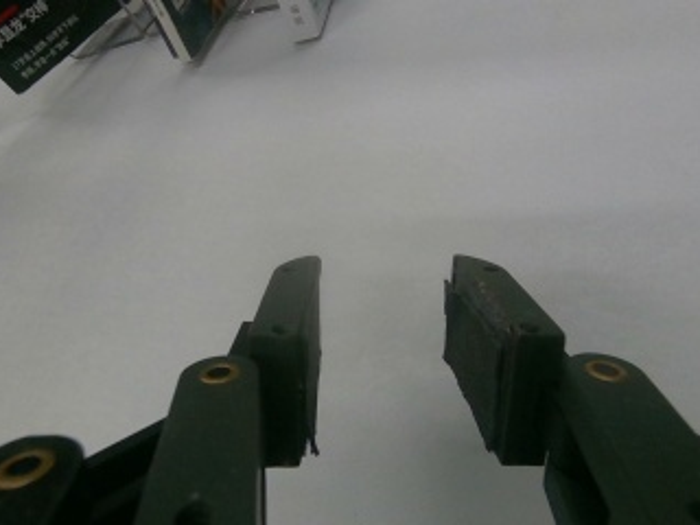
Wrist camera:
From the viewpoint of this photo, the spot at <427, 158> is 18.7 cm away.
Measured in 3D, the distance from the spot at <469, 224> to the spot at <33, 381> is 17.8 cm.
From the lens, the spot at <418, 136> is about 19.6 cm away.
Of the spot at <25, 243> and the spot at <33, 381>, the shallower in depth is the spot at <33, 381>.
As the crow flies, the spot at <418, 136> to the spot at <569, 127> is 5.6 cm.
